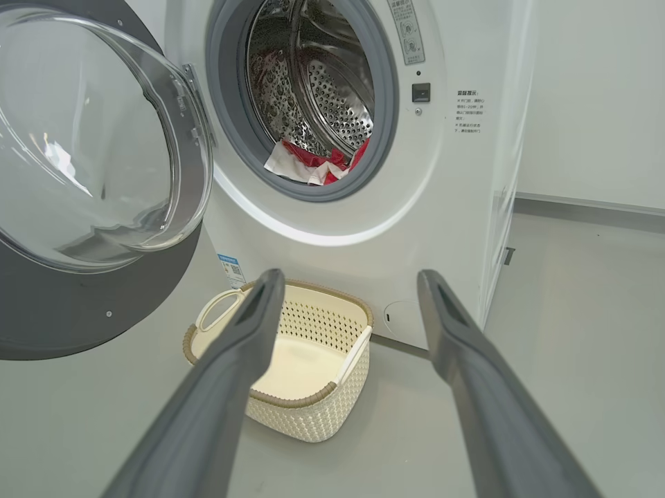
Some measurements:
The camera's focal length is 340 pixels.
dist the spot at (x=228, y=201) to the clothes located at (x=316, y=158)?
(A) 18.7 centimeters
(B) 77.0 centimeters
(C) 29.9 centimeters
(D) 48.0 centimeters
Answer: A
Tell me which of the spot at (x=445, y=90) and the clothes located at (x=316, y=158) sits nearer to the lens.
(A) the clothes located at (x=316, y=158)
(B) the spot at (x=445, y=90)
Answer: B
The spot at (x=333, y=422) and the spot at (x=228, y=201): which of them is farther from the lens?
(A) the spot at (x=228, y=201)
(B) the spot at (x=333, y=422)
Answer: A
What's the depth to the spot at (x=382, y=297)?
(A) 29.0 centimeters
(B) 60.1 centimeters
Answer: B
